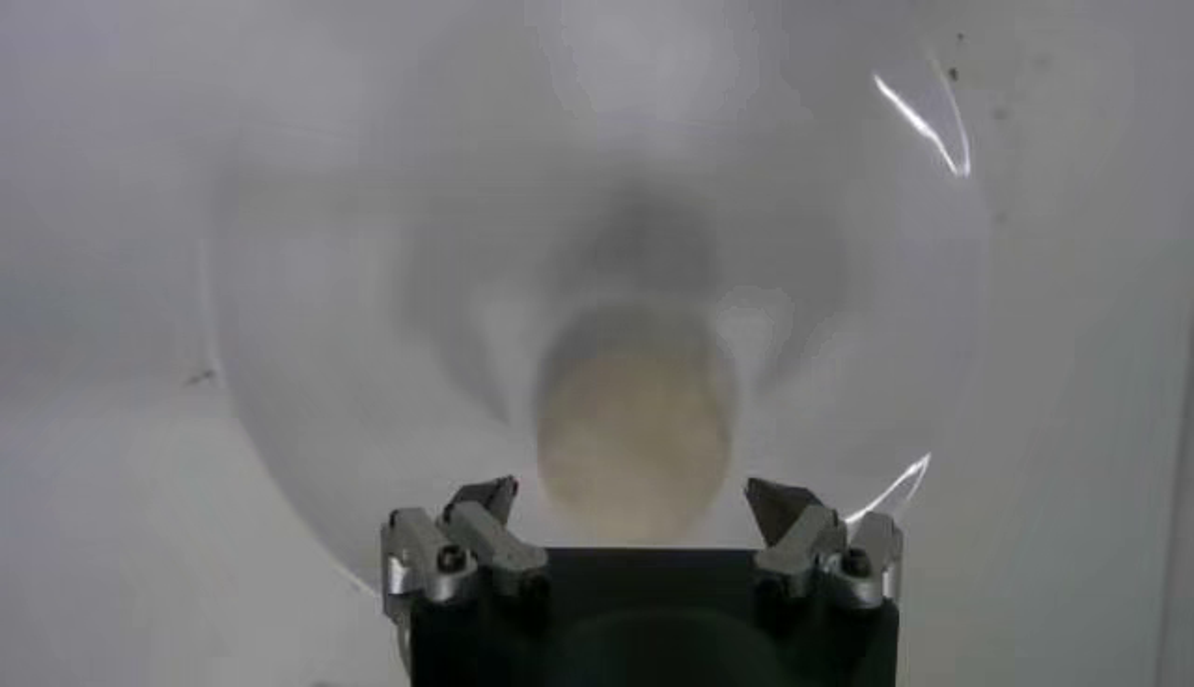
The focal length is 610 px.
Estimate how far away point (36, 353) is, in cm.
23.1
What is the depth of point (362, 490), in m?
0.235
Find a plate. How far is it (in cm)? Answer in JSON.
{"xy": [375, 301], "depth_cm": 24.0}
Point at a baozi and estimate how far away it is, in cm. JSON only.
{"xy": [635, 428], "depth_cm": 26.1}
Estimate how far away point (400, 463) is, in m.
0.245
